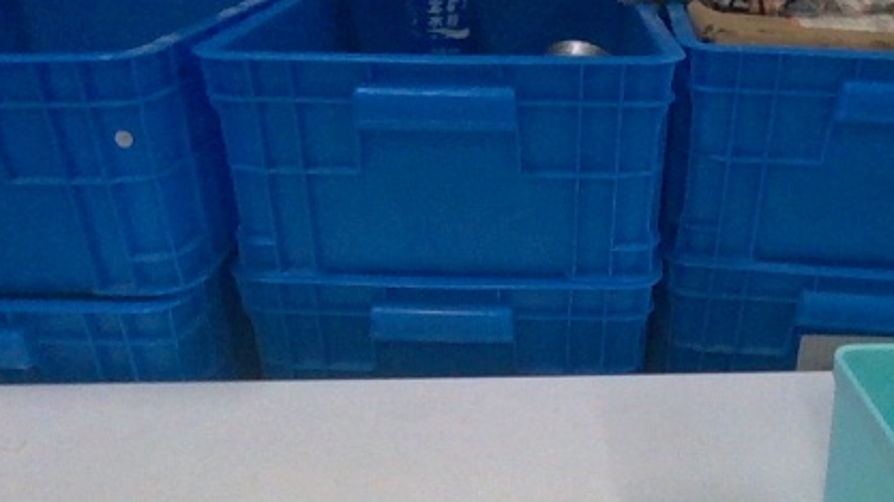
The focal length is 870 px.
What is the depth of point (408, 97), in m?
0.54
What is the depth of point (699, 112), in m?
0.60
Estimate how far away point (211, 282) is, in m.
0.61
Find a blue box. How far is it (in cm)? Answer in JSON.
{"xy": [504, 159], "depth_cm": 57.3}
